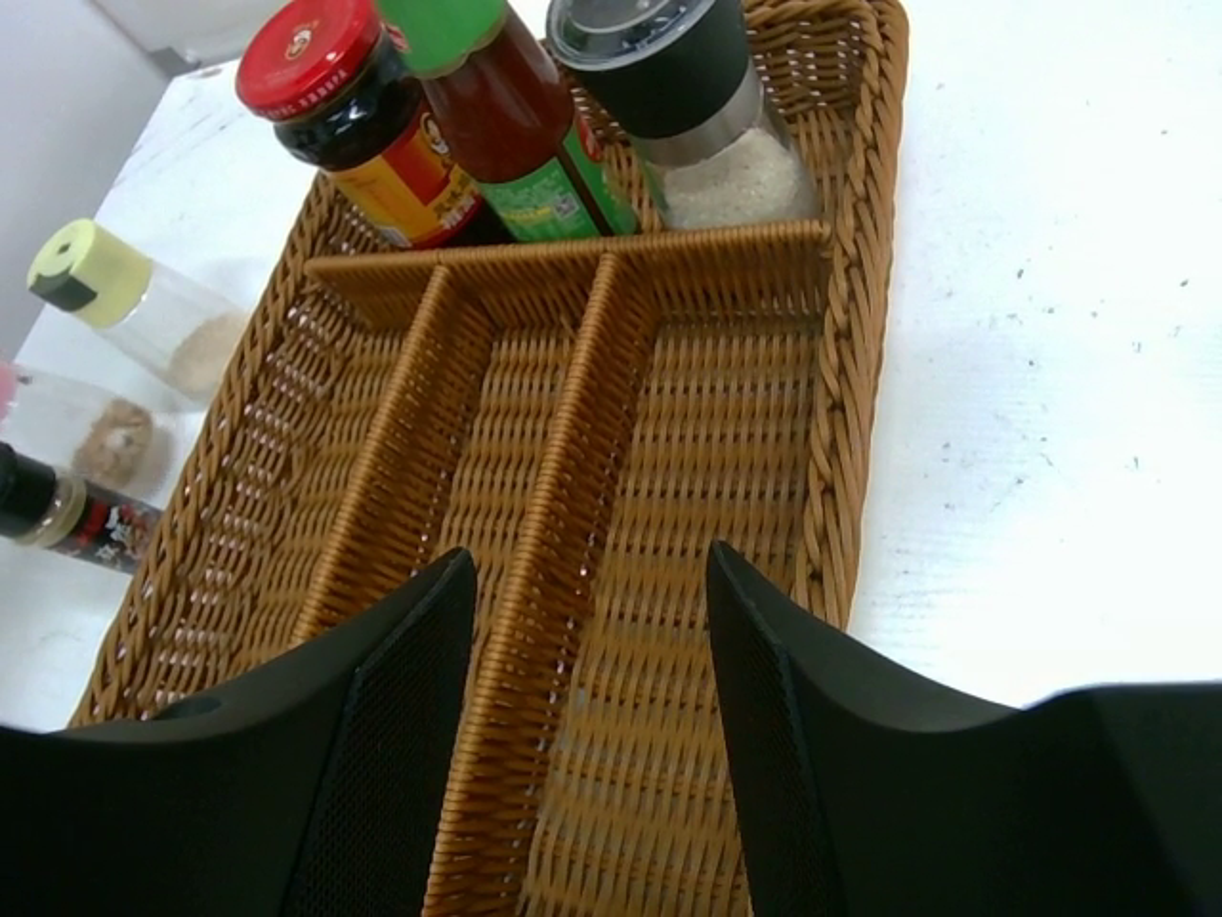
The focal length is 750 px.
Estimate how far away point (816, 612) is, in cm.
20.7
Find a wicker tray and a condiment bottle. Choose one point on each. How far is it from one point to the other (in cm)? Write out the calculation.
Wicker tray: pixel (575, 411), depth ≈ 27.4 cm
Condiment bottle: pixel (510, 123), depth ≈ 27.1 cm
Gap across the image ≈ 10.7 cm
Depth gap = 27.4 - 27.1 = 0.3 cm
Total distance = sqrt(gap across the image^2 + depth gap^2) = sqrt(10.7^2 + 0.3^2) = 10.7 cm
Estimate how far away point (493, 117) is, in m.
0.27
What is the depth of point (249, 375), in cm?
35.5
